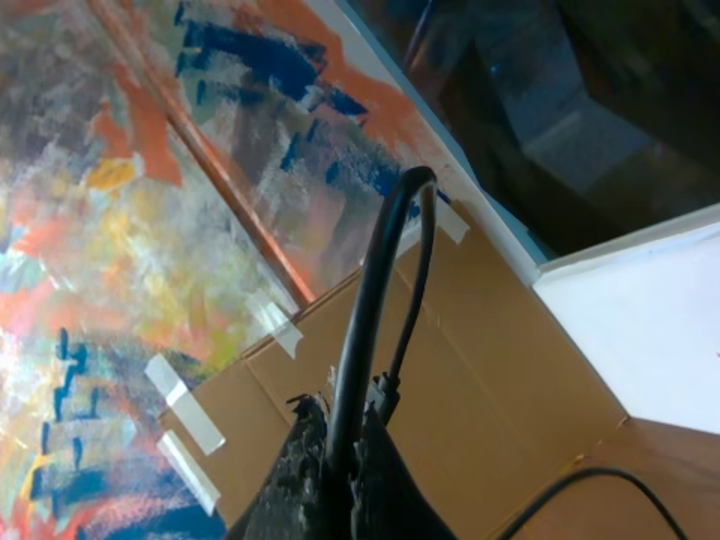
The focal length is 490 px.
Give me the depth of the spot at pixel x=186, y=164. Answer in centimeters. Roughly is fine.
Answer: It's 109cm away.
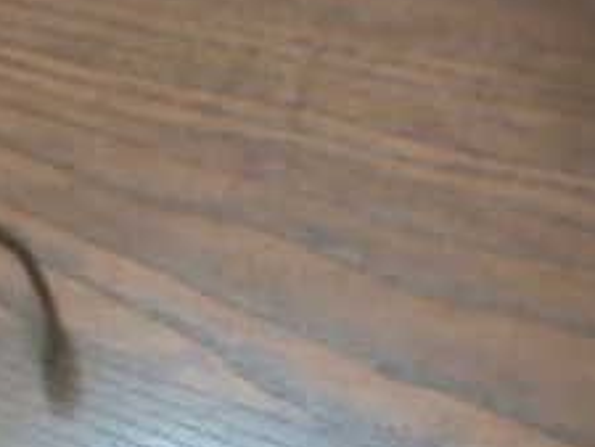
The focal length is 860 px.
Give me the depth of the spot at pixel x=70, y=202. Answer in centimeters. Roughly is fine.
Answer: It's 28cm away.
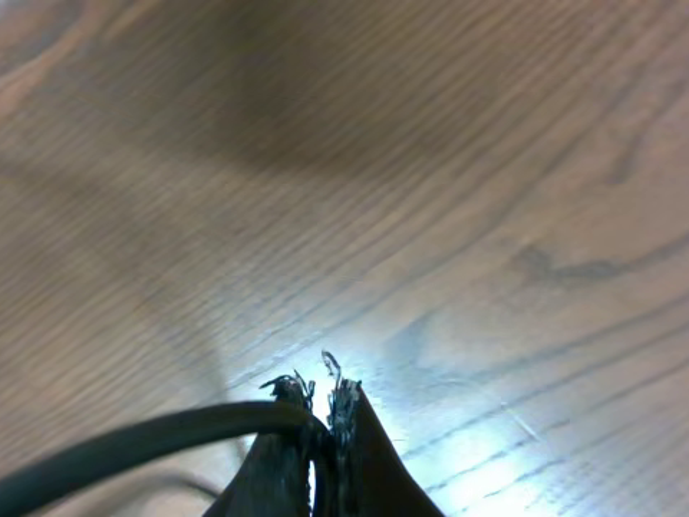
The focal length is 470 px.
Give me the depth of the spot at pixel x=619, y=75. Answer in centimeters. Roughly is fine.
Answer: It's 21cm away.
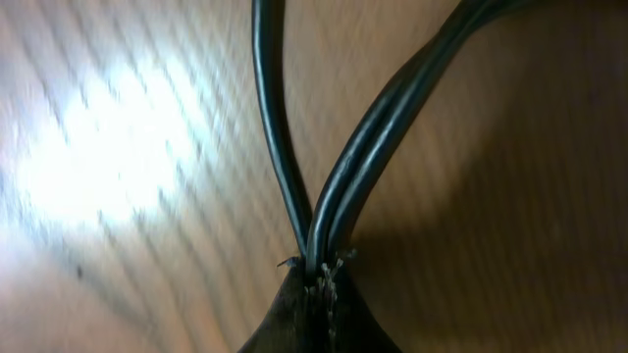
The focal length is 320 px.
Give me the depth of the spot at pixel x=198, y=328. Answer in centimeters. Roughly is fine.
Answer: It's 10cm away.
